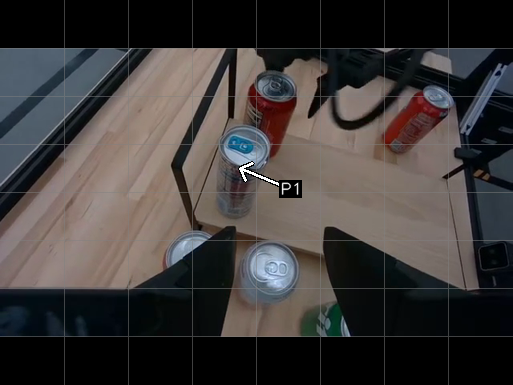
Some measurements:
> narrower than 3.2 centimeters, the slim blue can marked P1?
Nope.
